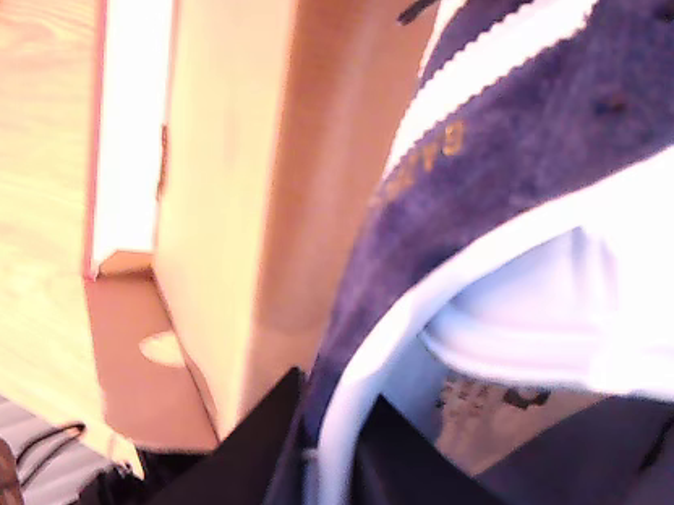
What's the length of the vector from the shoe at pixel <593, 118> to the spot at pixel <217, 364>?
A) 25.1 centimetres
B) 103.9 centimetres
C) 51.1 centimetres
A
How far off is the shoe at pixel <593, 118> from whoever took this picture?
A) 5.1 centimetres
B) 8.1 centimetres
B
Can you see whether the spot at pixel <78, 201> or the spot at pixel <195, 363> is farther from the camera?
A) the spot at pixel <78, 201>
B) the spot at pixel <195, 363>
A
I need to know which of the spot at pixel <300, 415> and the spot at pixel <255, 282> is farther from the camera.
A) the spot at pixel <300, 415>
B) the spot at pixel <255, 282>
B
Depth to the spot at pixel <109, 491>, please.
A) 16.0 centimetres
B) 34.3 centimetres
B
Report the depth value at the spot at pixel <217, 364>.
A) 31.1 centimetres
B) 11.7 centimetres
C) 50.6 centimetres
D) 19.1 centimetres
A
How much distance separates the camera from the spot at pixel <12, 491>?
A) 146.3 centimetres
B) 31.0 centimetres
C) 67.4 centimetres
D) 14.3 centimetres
B
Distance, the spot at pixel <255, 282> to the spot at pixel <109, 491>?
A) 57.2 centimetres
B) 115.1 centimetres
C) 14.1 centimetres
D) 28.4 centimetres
C
